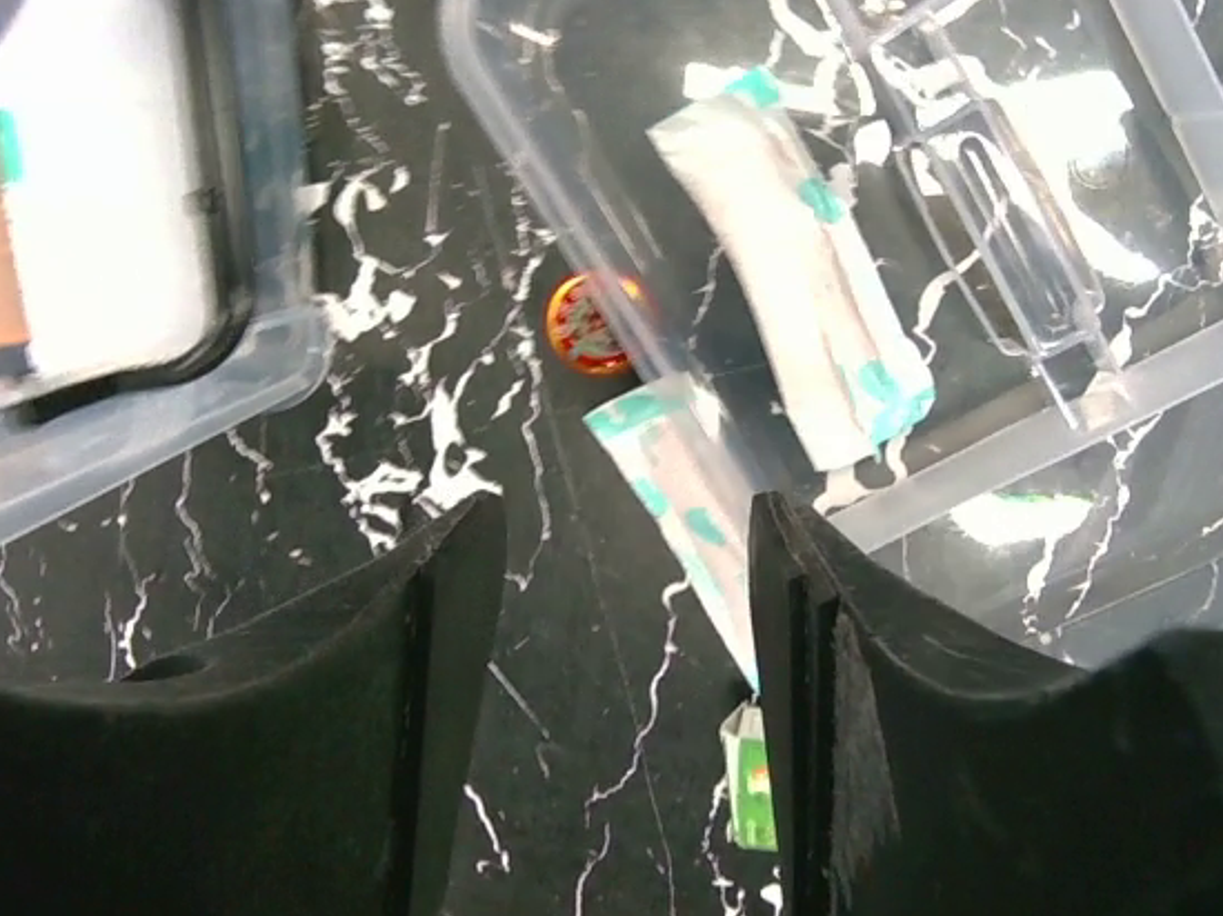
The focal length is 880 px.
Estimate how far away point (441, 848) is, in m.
0.104
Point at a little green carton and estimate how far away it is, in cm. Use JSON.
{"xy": [746, 783], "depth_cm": 21.5}
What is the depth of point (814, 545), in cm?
11.2
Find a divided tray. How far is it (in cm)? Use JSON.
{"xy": [1206, 201], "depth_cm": 18.3}
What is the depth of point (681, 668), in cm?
23.3
